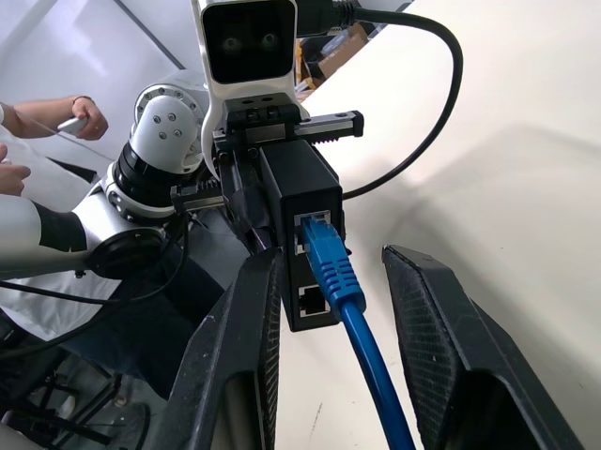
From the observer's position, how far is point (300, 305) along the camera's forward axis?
129mm

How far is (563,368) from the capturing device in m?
0.158

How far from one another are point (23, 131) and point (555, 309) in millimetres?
1081

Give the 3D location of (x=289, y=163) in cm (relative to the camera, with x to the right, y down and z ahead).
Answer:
(-0.2, -2.3, 13.8)

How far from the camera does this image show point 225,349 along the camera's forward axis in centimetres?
6.2

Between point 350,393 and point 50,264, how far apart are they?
0.765 ft

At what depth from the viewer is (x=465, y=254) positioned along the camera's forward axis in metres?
0.227

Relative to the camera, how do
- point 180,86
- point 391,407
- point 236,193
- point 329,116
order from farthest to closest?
point 180,86 → point 329,116 → point 236,193 → point 391,407

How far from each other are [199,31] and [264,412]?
14.4cm

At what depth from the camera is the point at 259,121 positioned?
0.165m

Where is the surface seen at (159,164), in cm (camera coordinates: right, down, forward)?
(-9.9, -4.4, 27.0)

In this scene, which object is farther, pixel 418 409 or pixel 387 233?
pixel 387 233

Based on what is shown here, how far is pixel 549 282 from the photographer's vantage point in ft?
0.603

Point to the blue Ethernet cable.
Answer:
(334,268)

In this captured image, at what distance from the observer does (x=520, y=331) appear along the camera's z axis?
178mm

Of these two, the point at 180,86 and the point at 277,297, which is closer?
the point at 277,297

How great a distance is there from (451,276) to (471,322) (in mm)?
13

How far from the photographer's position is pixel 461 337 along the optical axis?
6.1cm
